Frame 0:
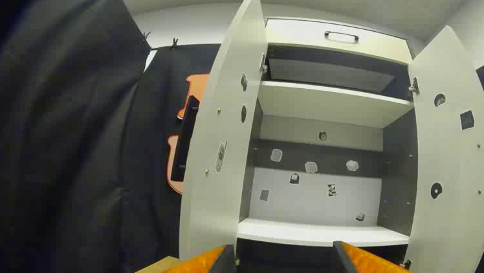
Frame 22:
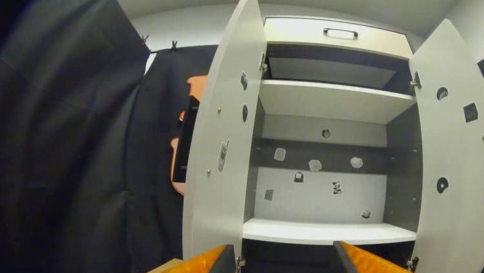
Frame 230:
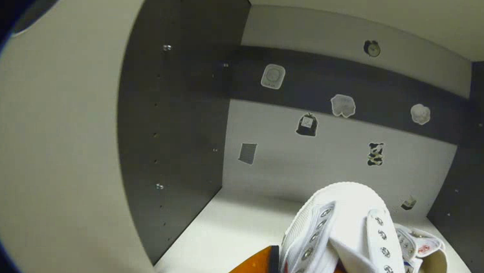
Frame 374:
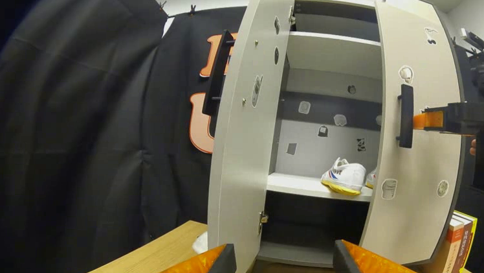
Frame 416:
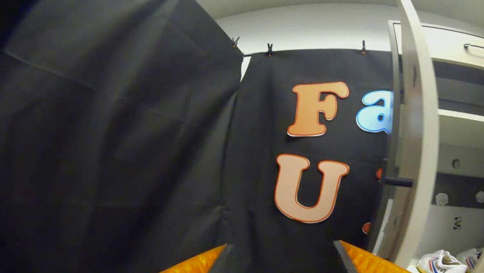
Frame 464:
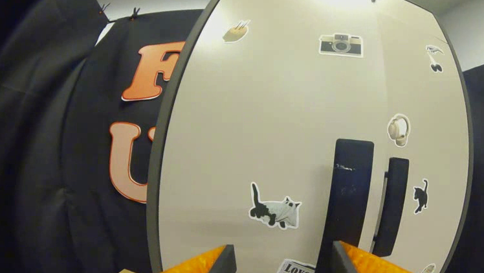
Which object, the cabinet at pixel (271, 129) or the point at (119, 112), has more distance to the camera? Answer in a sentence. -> Depth comparison of the cabinet at pixel (271, 129) and the point at (119, 112): the farther is the point at (119, 112).
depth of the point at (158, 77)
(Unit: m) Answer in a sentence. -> From where the picture was taken, the point at (158, 77) is about 0.768 m away.
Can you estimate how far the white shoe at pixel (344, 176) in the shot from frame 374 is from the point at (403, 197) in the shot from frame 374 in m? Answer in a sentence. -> In the real scene, the point at (403, 197) in the shot from frame 374 and the white shoe at pixel (344, 176) in the shot from frame 374 are separated by 0.142 m, point to point.
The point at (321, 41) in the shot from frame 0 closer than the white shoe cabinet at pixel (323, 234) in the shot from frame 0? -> No.
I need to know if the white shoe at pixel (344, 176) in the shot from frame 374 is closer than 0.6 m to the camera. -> Yes.
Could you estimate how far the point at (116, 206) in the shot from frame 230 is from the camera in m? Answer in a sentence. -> The point at (116, 206) in the shot from frame 230 sits 0.128 m from the camera.
